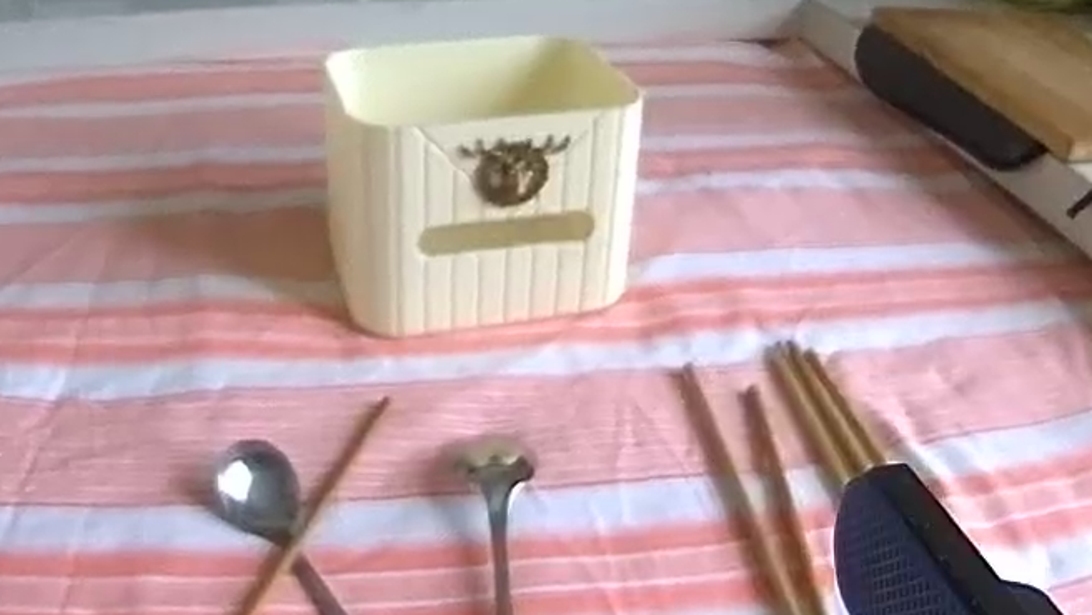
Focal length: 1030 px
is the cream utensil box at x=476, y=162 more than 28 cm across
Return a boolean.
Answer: false
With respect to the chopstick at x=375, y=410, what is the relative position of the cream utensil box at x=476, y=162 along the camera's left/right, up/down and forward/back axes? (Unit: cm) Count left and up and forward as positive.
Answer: -5.1, +12.3, +2.2
